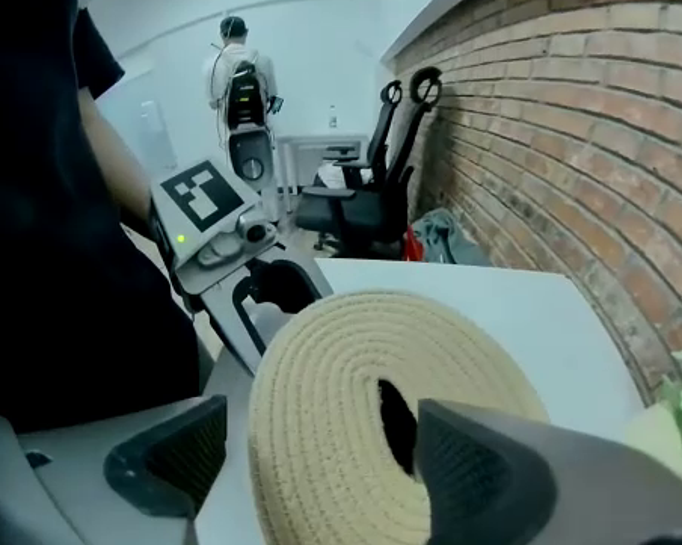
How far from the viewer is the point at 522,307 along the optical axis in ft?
1.03

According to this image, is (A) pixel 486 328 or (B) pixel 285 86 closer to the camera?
(A) pixel 486 328

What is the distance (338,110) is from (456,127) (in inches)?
57.26

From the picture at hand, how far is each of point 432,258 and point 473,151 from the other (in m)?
0.45

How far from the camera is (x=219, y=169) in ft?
0.58

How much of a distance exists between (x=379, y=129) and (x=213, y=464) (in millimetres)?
1877

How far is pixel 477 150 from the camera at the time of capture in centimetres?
73.2

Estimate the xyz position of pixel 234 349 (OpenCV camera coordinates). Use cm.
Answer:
(-8.4, 6.1, 16.1)

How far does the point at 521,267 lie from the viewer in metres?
0.54

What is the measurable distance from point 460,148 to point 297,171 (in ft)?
5.55

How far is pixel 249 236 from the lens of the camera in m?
0.19

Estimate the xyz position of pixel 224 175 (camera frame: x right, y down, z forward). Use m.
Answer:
(-0.101, -0.088, 0.180)

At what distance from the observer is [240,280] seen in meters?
0.18

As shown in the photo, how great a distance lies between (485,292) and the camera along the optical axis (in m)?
0.34

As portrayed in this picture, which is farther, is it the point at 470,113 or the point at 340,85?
the point at 340,85

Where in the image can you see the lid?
(338, 438)

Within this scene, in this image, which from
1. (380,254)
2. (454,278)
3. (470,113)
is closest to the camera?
(454,278)

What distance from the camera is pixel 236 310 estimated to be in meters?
0.17
